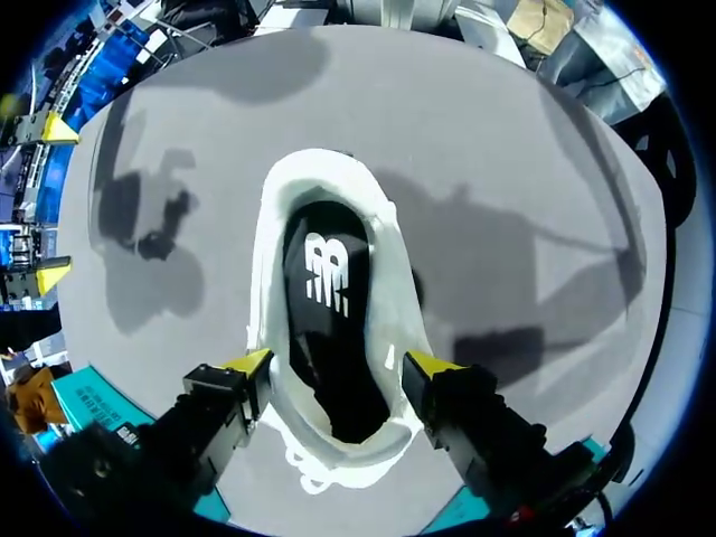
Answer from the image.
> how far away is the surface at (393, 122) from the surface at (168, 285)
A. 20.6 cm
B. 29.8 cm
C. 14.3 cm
B
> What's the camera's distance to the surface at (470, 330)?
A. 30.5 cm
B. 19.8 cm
B
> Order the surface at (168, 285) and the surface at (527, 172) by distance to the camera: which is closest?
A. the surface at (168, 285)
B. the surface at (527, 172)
B
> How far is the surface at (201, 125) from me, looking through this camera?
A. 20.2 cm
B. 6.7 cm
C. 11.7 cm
A
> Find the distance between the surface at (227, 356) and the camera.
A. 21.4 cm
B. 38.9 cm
A
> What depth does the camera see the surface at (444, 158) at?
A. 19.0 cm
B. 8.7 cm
A
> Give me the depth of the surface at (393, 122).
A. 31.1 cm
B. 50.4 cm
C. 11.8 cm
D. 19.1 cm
D
